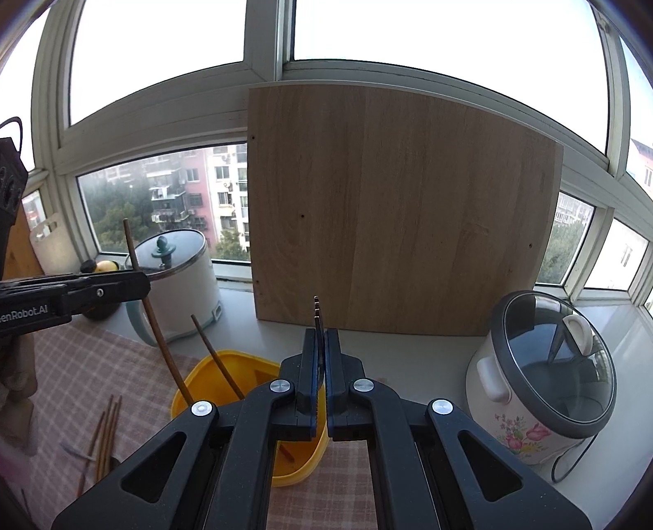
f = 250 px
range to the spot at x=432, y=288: 40.8 centimetres
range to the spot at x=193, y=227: 54.9 centimetres
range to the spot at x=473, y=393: 28.2 centimetres
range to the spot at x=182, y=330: 39.5 centimetres
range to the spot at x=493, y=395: 21.2 centimetres
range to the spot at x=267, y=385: 7.7 centimetres
